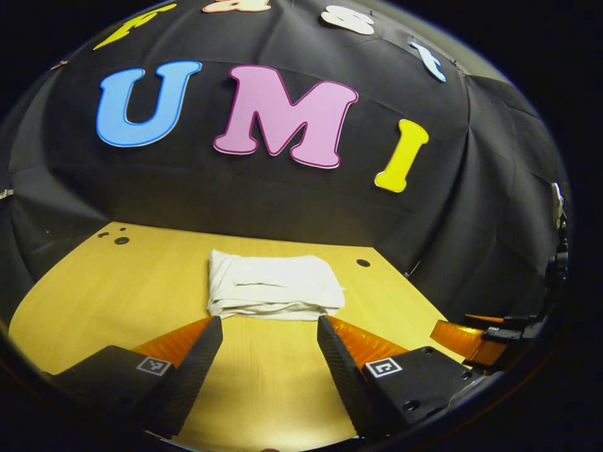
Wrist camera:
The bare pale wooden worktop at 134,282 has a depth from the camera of 13.4 in.
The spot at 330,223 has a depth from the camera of 28.0 in.
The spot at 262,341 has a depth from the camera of 13.0 in.
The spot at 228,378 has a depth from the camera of 8.9 in.
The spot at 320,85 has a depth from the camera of 16.0 in.
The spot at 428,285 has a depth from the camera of 29.1 in.
